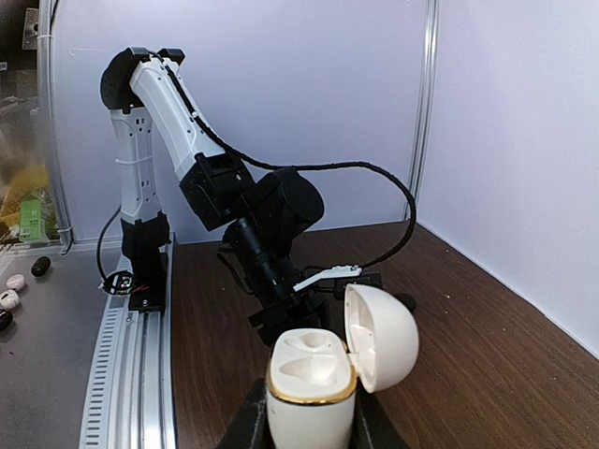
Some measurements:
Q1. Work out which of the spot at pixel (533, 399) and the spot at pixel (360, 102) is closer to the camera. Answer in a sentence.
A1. Of the spot at pixel (533, 399) and the spot at pixel (360, 102), the shallower in depth is the spot at pixel (533, 399).

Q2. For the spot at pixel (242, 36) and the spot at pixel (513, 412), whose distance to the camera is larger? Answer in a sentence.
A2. Between the spot at pixel (242, 36) and the spot at pixel (513, 412), the more distant from the lens is the spot at pixel (242, 36).

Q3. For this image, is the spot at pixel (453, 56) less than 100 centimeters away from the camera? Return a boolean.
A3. true

